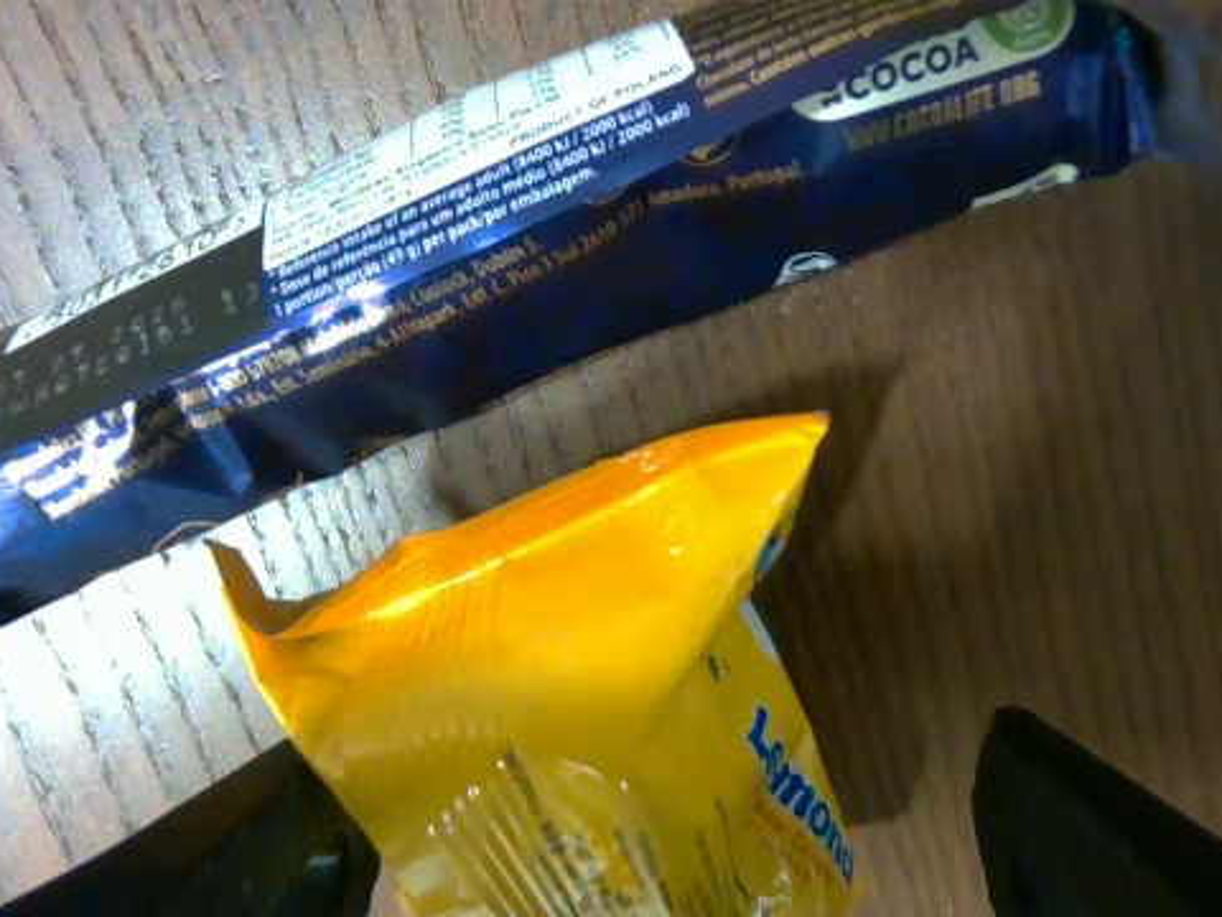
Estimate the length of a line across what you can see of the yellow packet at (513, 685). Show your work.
True size ~ 5.6 cm
Edge pixels: (271, 702), (779, 667)
Apparent size = sqrt((779 - 271)**2 + (702 - 667)**2) = 509 px
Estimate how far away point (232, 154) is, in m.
0.098
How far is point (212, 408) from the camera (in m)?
0.079
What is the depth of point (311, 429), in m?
0.085
